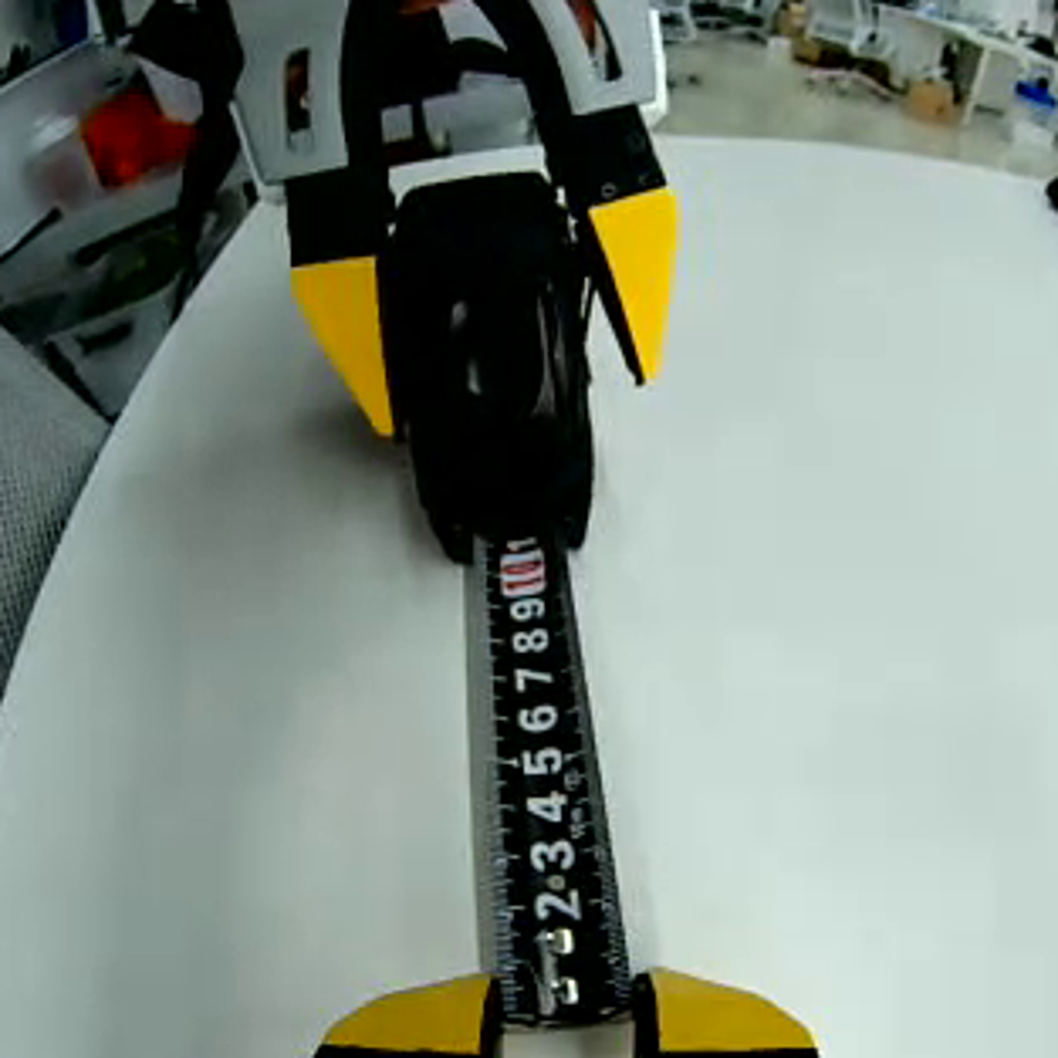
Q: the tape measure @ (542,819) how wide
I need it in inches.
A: around 0.9 inches
